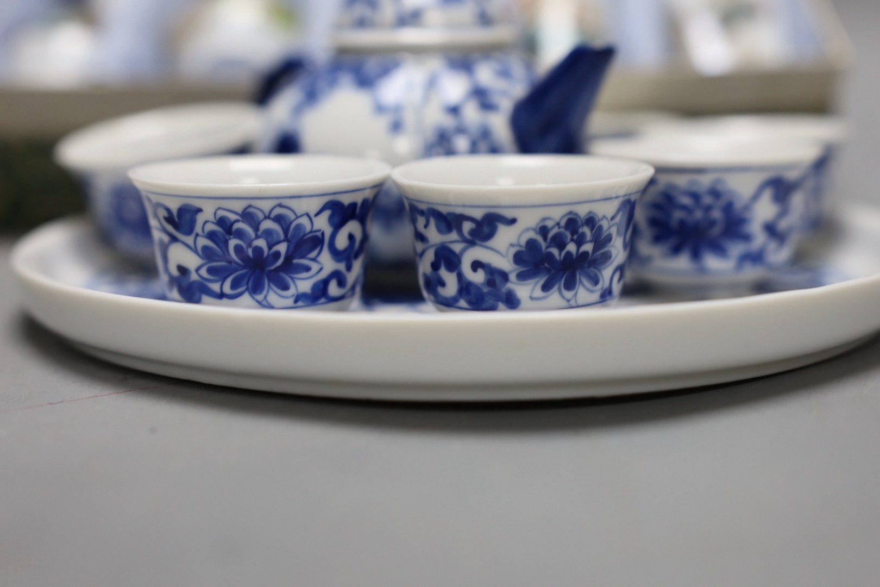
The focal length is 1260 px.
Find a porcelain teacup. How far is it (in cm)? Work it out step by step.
Location: (522, 229)
Edges: (413, 231), (631, 225)
Size in the image = sqrt((631 - 413)^2 + (231 - 225)^2) = 218 px
Actual size ≈ 5.3 cm
Depth = focal length * actual size / size in the image = 1260 * 5.3 / 218 = 30.6 cm
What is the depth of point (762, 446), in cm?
28.3
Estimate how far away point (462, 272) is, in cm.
31.0
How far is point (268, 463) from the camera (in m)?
0.28
